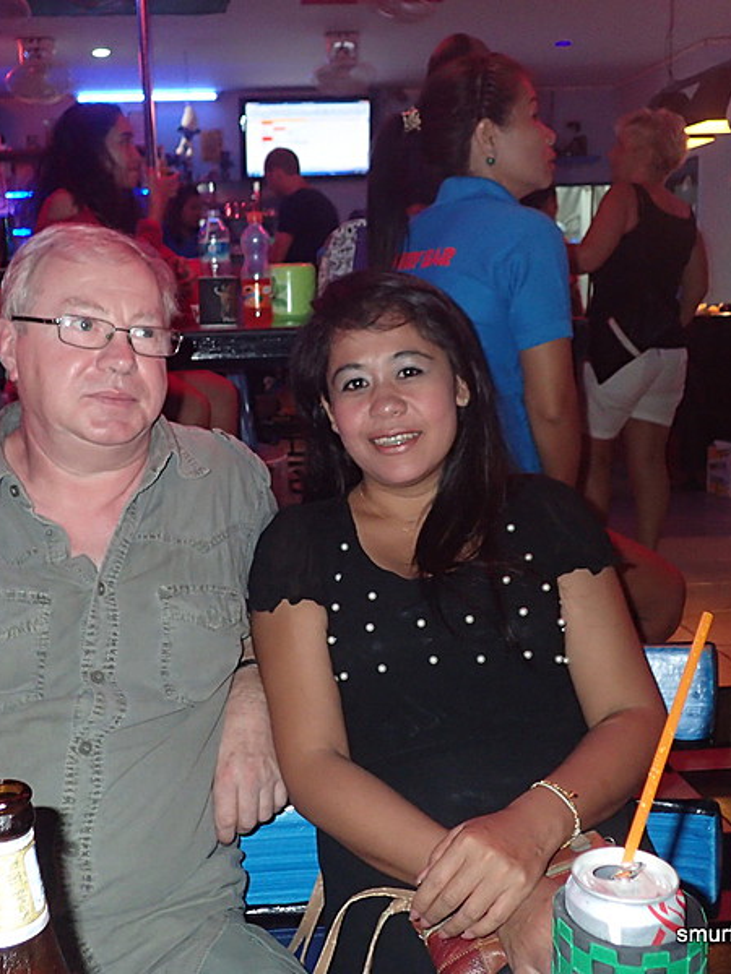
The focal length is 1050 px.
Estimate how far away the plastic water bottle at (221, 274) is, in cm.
220.0
